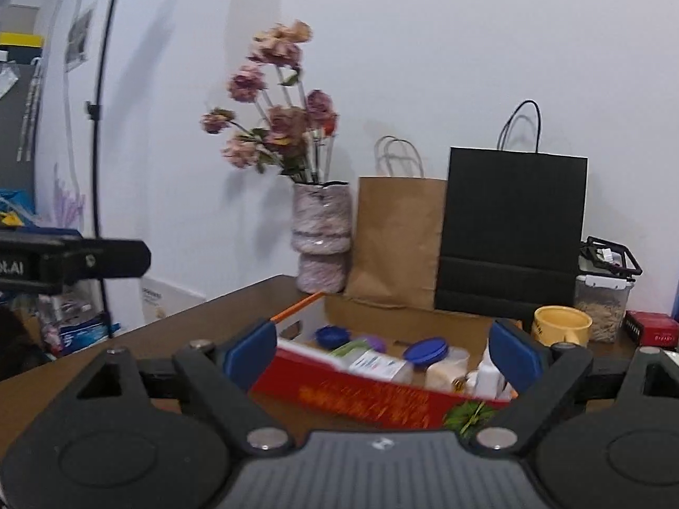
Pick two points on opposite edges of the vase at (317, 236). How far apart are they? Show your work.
Physical span ≈ 12.7 cm
Endpoints: (292, 236), (350, 238)
Apparent span = √((350 − 292)² + (238 − 236)²) = 58 px
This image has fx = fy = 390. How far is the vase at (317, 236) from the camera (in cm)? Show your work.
Distance from the camera = focal length × physical span ÷ apparent span = 390 × 12.7 ÷ 58 = 85.4 cm
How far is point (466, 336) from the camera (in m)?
0.58
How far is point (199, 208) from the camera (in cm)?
111.6
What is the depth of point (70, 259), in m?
0.12
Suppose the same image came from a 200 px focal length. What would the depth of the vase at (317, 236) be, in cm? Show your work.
Distance from the camera = focal length × physical span ÷ apparent span = 200 × 12.7 ÷ 58 = 43.8 cm
